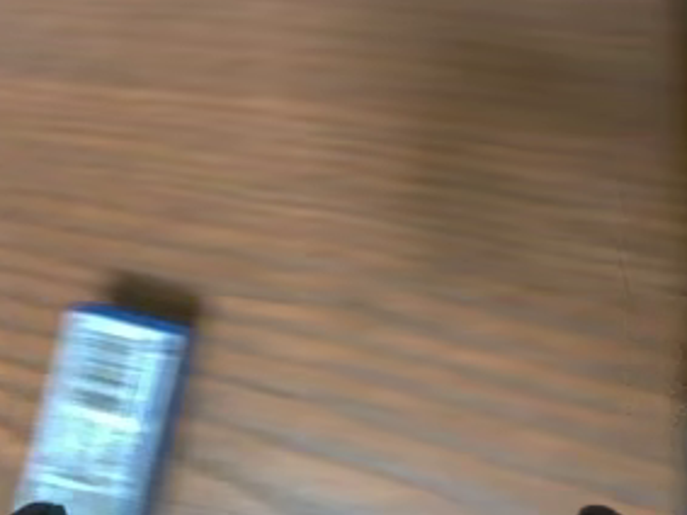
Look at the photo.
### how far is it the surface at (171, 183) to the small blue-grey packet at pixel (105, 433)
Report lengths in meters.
0.090

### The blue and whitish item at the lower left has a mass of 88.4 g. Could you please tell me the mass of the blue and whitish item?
Its mass is 88.4 g.

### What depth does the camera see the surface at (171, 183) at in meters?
0.281

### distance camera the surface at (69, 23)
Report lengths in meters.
0.295

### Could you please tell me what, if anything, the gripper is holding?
The gripper doesn't appear to be holding anything.

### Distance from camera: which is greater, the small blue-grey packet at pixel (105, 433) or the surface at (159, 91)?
surface at (159, 91)

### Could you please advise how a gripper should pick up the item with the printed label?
Close the jaws gently on its two long sides, using only light force in case it can be crushed.

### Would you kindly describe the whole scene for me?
The photo is a blurry close view of a brown surface with a streaky wood grain. A small blue and whitish item with a printed label lies towards the lower left, partly cut off by the bottom edge. Small dark tips show at the bottom of the view, and the rest of the surface is mostly empty.

